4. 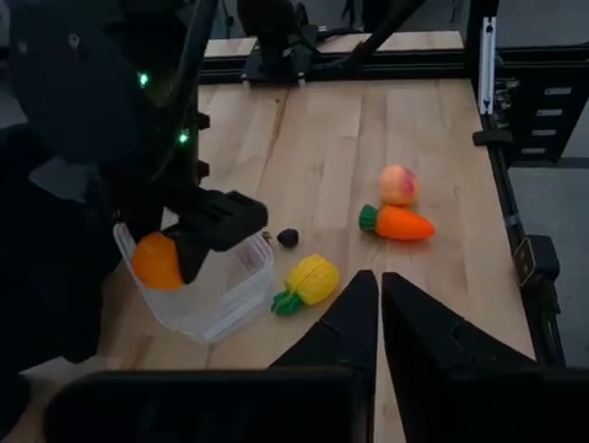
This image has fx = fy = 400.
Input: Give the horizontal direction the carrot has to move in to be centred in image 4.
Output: left
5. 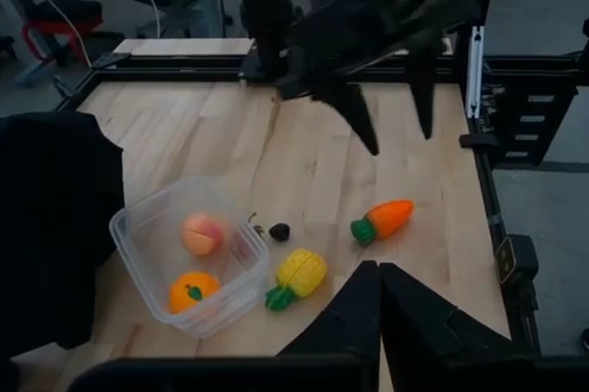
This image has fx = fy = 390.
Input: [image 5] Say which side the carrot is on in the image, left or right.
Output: right
